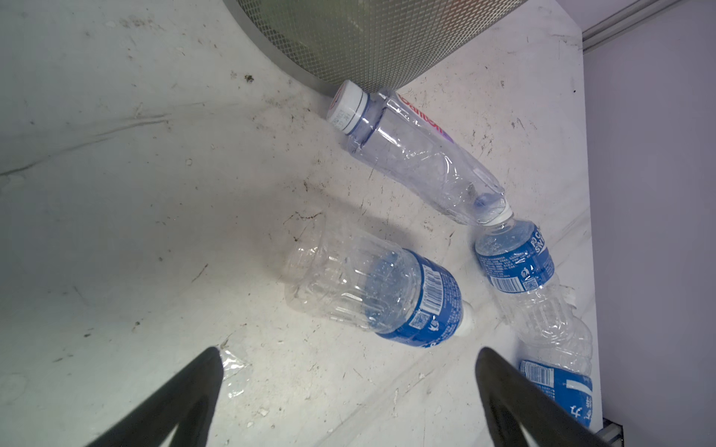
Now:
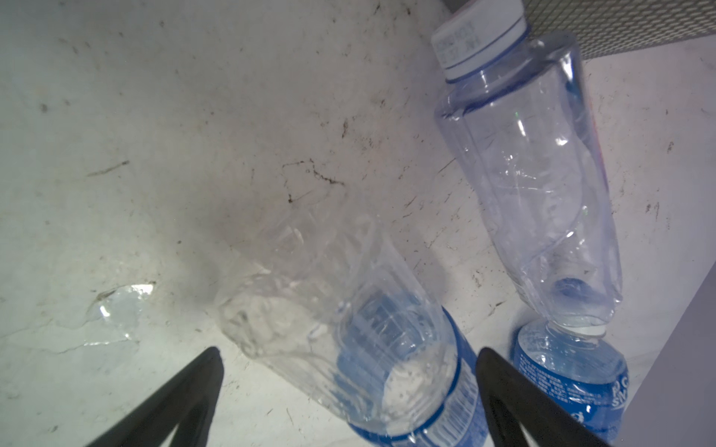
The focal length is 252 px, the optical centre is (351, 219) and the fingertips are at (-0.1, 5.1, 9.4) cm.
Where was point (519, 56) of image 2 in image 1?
[372, 108]
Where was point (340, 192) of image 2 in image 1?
[320, 220]
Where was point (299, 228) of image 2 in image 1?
[307, 250]
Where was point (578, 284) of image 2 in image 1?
[484, 195]
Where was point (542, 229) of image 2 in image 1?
[434, 178]
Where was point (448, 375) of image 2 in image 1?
[418, 275]
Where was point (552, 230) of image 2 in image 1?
[438, 175]
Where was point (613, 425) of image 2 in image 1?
[546, 264]
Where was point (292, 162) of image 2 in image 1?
[287, 219]
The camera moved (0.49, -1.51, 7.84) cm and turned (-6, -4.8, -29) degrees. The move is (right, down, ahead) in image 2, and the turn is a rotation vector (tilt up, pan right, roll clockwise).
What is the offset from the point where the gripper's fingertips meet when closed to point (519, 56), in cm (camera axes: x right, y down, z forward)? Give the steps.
Same point in image 1: (372, 108)
Lens distortion: small, but non-square pixels can throw off triangulation
Depth by eye ≈ 9.3 cm
Right of the camera ≈ 6.2 cm
Down from the camera ≈ -5.7 cm
From the fingertips = (right, down, depth) − fingertips = (6.2, -5.7, 9.3) − (-0.1, 5.1, 9.4) = (6.3, -10.8, -0.1) cm
Would closing now pinch that exact spot? no
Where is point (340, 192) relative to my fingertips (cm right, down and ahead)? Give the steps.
Same point in image 1: (320, 220)
Lens distortion: small
Corrected for the turn = (320, 220) rotated by (6, 4.8, 29) degrees = (350, 185)
Parallax in x = 350 − 340 = 10 px
Pixels from centre = 350 − 351 = -1 px
Depth = (focal length × move right − pixels from centre × move ahead) ÷ parallax = (252 × 0.49 − (-1) × 7.84) ÷ 10 = (123.48 − (-7.84)) ÷ 10 = 131.32 ÷ 10 = 13.1 cm
Right of the camera = (x − centre x) × depth ÷ focal length = (340 − 351) × 13.1 ÷ 252 = -0.6 cm
Down from the camera = (y − centre y) × depth ÷ focal length = (192 − 219) × 13.1 ÷ 252 = -1.4 cm
From the fingertips = (right, down, depth) − fingertips = (-0.6, -1.4, 13.1) − (-0.1, 5.1, 9.4) = (-0.5, -6.5, 3.7) cm
Would closing now pinch that exact spot? no
